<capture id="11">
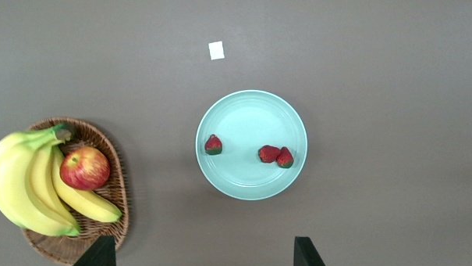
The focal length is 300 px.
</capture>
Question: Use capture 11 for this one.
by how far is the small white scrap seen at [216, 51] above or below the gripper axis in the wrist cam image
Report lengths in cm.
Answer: Up by 16.6 cm.

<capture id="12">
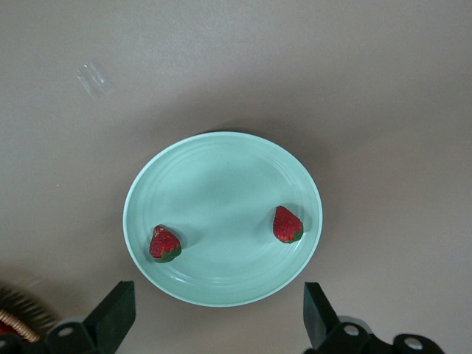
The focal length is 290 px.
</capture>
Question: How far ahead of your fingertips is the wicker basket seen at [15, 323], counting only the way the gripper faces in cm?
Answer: 11.9 cm.

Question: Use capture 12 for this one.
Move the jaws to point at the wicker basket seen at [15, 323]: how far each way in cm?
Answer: Left by 21.8 cm / down by 9.6 cm.

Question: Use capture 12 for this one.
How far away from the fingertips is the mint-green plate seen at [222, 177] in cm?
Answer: 14.0 cm.

